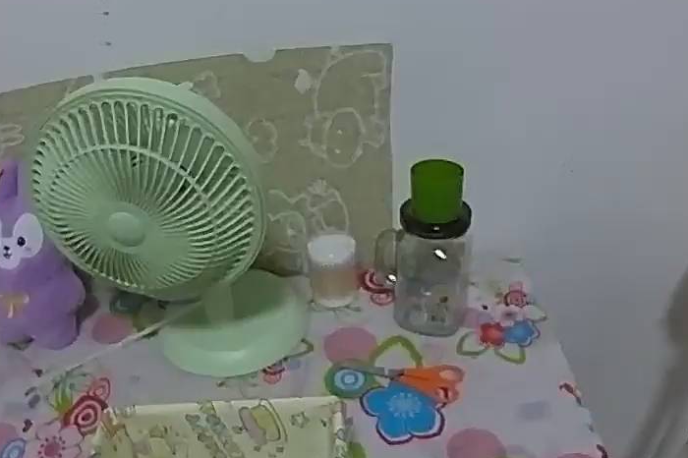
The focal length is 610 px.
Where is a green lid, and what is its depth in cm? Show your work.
Location: (436, 178)
Opposite edges: (435, 224), (437, 159)
Size in the image = √((437 - 435)² + (224 - 159)²) = 65 px
Real size ≈ 6.3 cm
Depth = focal length × real size / size in the image = 610 × 6.3 / 65 = 59.1 cm
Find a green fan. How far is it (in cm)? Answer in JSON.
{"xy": [147, 192], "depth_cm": 43.2}
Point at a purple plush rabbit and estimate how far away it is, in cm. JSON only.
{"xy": [32, 285], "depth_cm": 61.5}
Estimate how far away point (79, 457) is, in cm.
53.2
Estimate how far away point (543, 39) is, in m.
0.609
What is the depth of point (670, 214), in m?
0.766
